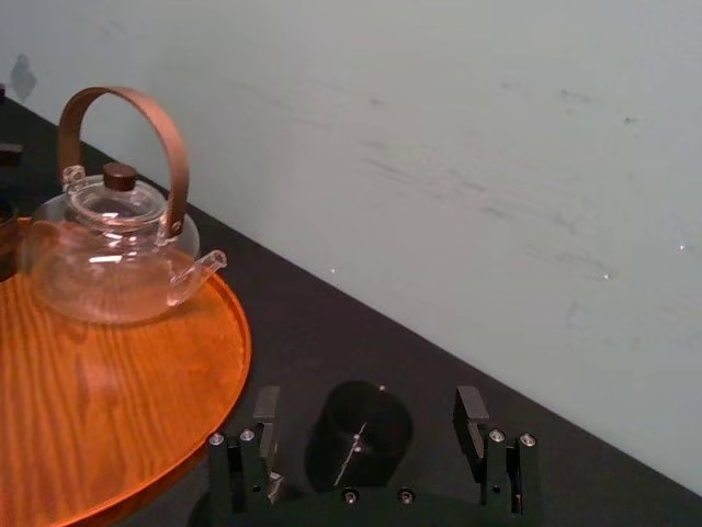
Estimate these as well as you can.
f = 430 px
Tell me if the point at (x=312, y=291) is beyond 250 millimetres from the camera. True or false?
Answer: true
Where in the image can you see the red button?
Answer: no red button in this image
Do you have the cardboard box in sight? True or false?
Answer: false
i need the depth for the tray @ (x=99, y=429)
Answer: approximately 291 millimetres
